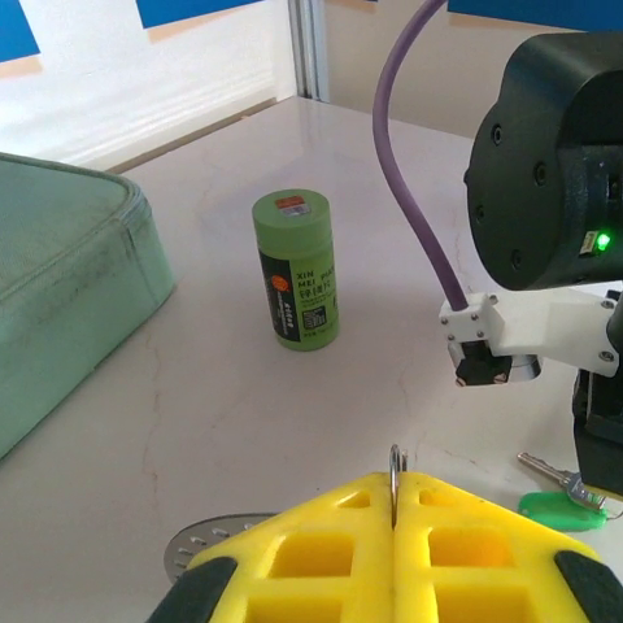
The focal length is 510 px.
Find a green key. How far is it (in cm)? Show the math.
Position in the image: (549, 509)
Edges: (523, 496), (601, 527)
Apparent size = √((601 − 523)² + (527 − 496)²) = 84 px
Physical size ≈ 4.3 cm
Distance from the camera = focal length × physical size ÷ apparent size = 510 × 4.3 ÷ 84 = 26.1 cm
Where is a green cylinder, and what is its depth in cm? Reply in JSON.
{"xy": [292, 223], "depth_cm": 31.3}
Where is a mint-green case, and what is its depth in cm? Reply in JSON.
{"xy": [70, 271], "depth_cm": 32.0}
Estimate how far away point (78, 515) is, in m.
0.279
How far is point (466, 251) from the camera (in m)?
0.476
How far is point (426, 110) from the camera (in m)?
0.777
